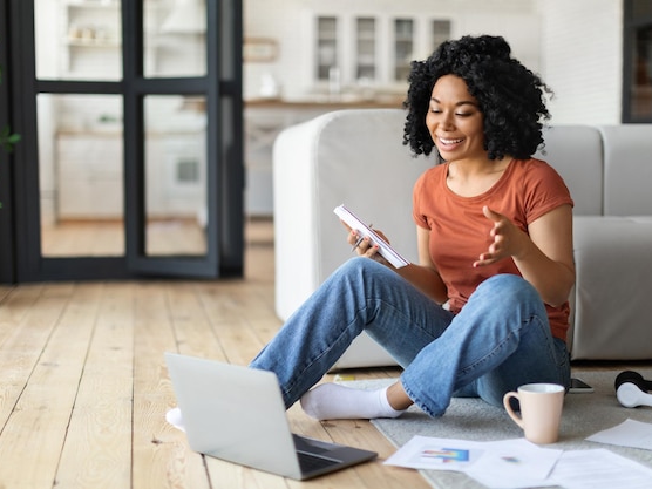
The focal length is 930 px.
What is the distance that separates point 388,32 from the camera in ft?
31.6

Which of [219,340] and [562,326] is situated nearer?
[562,326]

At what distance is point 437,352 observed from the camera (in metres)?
1.78

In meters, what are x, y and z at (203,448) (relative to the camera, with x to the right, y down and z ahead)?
(-0.24, 0.40, 1.80)

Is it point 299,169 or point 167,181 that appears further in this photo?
point 167,181

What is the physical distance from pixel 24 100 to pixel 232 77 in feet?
3.27

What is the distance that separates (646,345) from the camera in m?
2.61

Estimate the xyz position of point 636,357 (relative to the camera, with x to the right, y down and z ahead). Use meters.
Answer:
(0.88, 0.32, 2.62)

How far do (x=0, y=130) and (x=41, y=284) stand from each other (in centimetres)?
75

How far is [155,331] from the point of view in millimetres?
3256

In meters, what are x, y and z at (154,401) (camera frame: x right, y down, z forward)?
(-0.42, 0.38, 2.26)

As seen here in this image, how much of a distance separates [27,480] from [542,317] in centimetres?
99

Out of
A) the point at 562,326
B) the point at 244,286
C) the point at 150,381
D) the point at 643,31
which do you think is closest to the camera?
the point at 562,326

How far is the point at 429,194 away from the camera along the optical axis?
2.06 metres

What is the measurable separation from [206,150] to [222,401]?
2969 mm

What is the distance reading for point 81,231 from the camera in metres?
4.84

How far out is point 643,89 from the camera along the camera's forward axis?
6.48 meters

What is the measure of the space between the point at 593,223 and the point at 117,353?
1.48m

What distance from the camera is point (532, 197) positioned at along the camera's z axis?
72.8 inches

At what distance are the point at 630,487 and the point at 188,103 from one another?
3.48 m

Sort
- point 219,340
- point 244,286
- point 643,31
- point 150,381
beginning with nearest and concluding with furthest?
point 150,381 → point 219,340 → point 244,286 → point 643,31

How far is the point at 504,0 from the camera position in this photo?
32.9 feet

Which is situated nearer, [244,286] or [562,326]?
[562,326]
